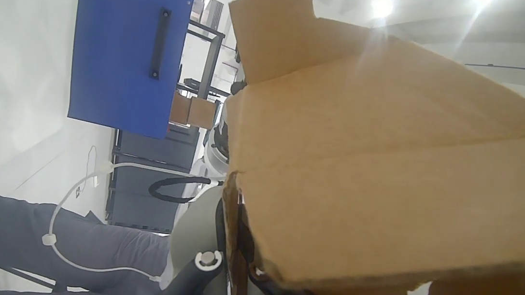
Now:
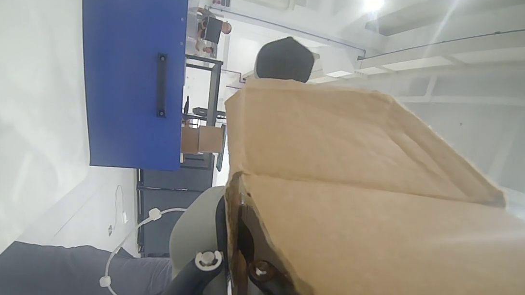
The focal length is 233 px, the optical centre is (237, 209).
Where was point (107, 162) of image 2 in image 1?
[88, 117]
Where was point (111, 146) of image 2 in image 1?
[94, 101]
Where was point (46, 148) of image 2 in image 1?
[22, 87]
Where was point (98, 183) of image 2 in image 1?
[71, 139]
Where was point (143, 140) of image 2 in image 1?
[131, 99]
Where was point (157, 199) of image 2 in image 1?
[133, 167]
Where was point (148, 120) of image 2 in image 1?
[140, 79]
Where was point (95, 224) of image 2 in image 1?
[62, 183]
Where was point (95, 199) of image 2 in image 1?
[65, 156]
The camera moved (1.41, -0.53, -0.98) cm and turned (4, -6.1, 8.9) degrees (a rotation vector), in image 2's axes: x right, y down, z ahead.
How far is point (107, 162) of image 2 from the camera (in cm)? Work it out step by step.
Same point in image 1: (88, 117)
Lens distortion: too large to triangulate
Depth by eye ≈ 54.1 cm
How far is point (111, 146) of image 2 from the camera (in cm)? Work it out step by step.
Same point in image 1: (94, 101)
Lens distortion: too large to triangulate
Depth by eye ≈ 53.3 cm
